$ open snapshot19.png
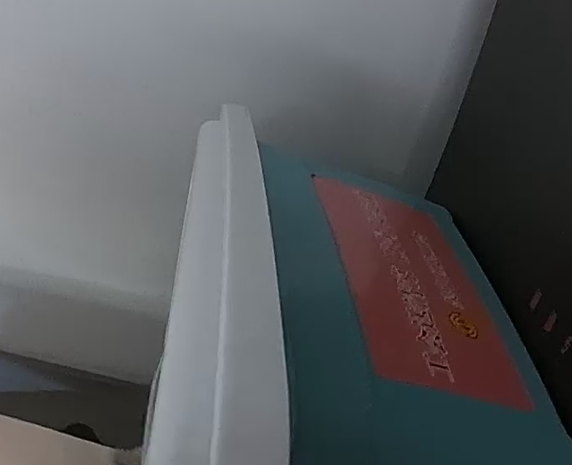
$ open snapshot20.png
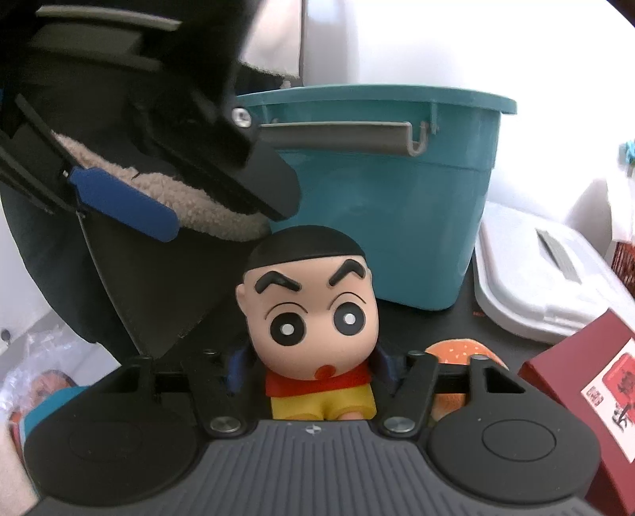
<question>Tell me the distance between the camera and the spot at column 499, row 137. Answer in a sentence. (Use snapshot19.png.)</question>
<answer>The distance from the camera to the spot at column 499, row 137 is 36 cm.</answer>
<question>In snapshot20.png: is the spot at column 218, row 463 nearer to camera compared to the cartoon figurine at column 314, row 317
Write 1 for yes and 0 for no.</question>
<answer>1</answer>
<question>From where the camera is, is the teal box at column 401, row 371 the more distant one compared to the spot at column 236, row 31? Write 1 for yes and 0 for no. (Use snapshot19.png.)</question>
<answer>0</answer>
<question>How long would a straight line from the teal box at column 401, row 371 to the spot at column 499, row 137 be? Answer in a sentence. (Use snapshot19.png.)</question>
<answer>Measured in 3D, the distance from the teal box at column 401, row 371 to the spot at column 499, row 137 is 20 cm.</answer>
